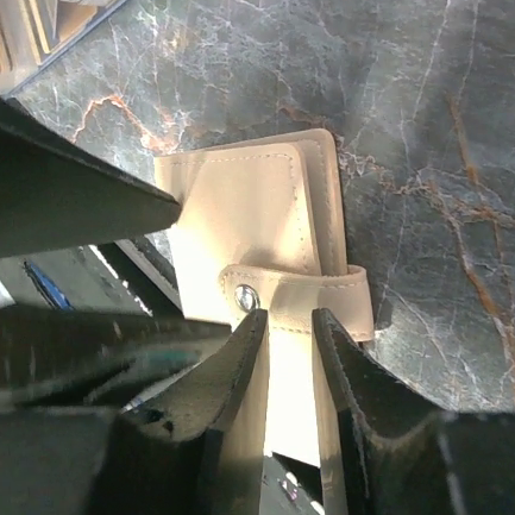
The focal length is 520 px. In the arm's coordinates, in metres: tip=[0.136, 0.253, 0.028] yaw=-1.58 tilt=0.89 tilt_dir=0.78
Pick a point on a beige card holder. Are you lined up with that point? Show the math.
Beige card holder: at (257, 234)
Going straight down, the gripper lands at: (290, 319)
Gap right in the picture ≈ -0.018 m
Gap up in the picture ≈ 0.021 m
Picture right, in the arm's axes = (cos(yaw), sin(yaw)) = (cos(-1.58), sin(-1.58)) = (-0.009, -1.000)
Picture up, in the arm's axes = (-sin(yaw), cos(yaw)) = (1.000, -0.009)
Move = gap right · picture right + gap up · picture up = -0.018 · (-0.009, -1.000) + 0.021 · (1.000, -0.009) = (0.021, 0.018) m
New position = tip + move = (0.136, 0.253) + (0.021, 0.018) = (0.157, 0.271) m
Length of the move = √(0.021² + 0.018²) = 0.028 m
Lined up (within 0.02 m)? 0.028 ≥ 0.02, so no
